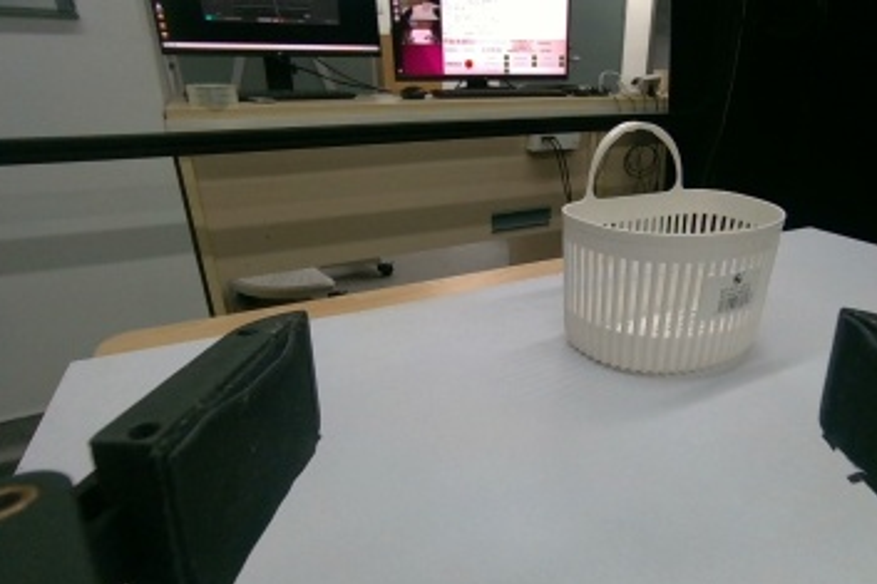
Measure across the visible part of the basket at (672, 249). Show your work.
Physical size ≈ 14.3 cm
Edge pixels: (564, 228), (769, 280)
Size in the image = √((769 − 564)² + (280 − 228)²) = 211 px
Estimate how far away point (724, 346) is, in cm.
36.7
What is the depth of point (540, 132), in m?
1.305
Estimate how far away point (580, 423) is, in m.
0.316
